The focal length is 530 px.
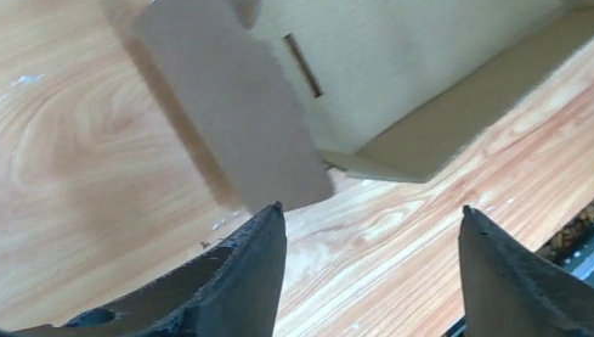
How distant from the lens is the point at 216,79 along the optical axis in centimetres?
19.0

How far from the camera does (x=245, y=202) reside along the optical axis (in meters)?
0.211

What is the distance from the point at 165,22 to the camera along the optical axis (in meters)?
0.195

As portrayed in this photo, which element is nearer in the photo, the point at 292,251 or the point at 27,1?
the point at 27,1

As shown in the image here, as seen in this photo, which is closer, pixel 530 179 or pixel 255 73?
pixel 255 73

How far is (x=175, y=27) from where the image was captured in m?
0.193

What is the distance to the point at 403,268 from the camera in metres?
0.266

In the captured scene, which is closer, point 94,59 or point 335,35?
point 94,59

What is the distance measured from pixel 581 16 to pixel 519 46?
0.140ft

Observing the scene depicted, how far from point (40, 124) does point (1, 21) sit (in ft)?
0.120

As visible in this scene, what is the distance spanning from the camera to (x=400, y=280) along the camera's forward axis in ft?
0.872

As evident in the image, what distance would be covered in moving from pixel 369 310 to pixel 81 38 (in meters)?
0.173

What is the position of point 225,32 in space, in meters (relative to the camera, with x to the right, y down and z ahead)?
(-0.023, -0.045, 0.177)

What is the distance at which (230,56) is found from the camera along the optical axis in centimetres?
18.0

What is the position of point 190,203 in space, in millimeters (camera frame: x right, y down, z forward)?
(-42, 14, 222)

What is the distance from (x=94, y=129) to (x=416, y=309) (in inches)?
6.89

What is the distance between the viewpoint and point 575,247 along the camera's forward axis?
326 mm

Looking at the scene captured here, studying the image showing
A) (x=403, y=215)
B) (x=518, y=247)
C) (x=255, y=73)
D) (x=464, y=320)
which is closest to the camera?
(x=518, y=247)

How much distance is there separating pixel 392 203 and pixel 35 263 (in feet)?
0.503

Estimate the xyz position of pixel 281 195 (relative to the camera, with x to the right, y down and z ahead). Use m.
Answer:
(-0.005, 0.010, 0.194)

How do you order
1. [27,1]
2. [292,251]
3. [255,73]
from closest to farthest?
[255,73], [27,1], [292,251]

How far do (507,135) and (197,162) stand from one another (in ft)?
0.580

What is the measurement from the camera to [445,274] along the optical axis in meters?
0.278
